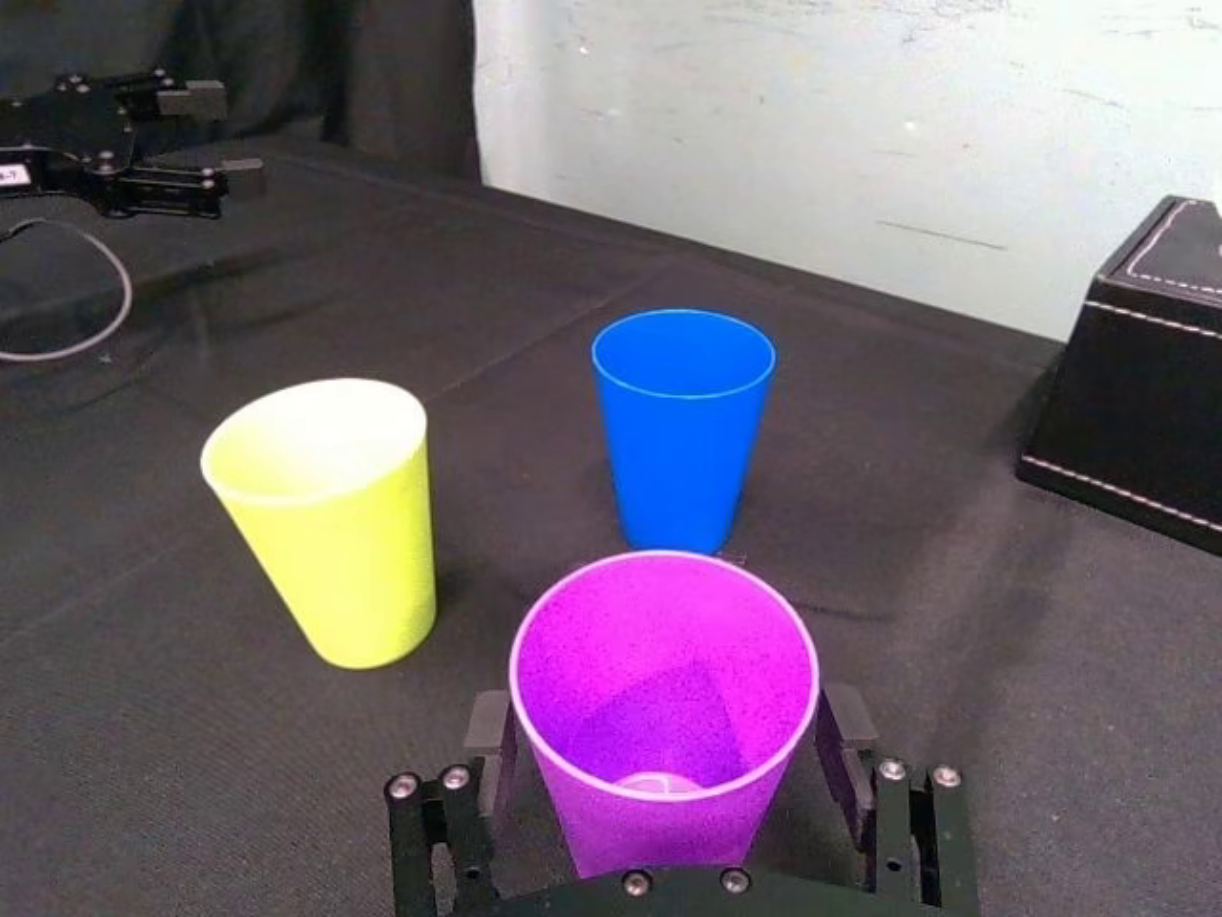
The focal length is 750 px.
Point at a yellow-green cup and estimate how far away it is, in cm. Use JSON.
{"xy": [316, 467], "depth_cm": 25.0}
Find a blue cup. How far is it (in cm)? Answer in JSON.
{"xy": [684, 373], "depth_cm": 29.8}
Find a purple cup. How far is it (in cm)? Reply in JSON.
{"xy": [663, 669], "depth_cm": 19.9}
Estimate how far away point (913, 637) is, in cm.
26.4
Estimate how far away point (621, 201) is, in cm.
93.2
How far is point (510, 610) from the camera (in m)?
0.28
